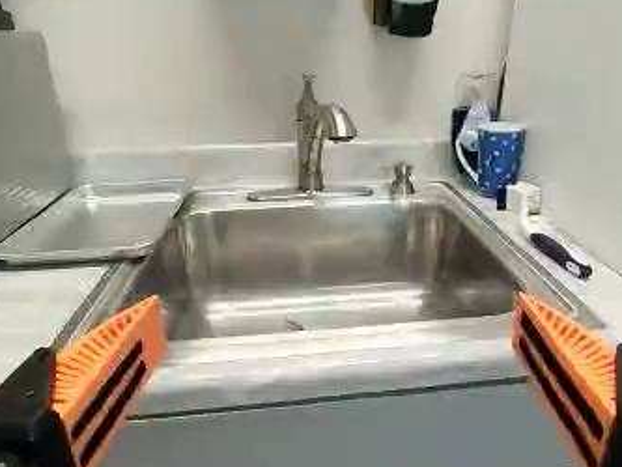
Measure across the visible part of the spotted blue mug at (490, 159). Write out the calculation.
True span ≈ 14.2 cm
Edge pixels: (486, 194), (496, 122)
Span in pixels = √((496 − 486)² + (194 − 122)²) = 73 px
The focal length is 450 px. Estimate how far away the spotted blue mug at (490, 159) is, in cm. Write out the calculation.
Distance = focal length × true span ÷ span in pixels = 450 × 14.2 ÷ 73 = 87.5 cm
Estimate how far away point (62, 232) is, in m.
0.741
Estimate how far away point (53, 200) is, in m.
0.822
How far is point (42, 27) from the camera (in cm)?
85.4
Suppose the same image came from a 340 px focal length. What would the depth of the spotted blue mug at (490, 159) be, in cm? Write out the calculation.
Distance = focal length × true span ÷ span in pixels = 340 × 14.2 ÷ 73 = 66.1 cm
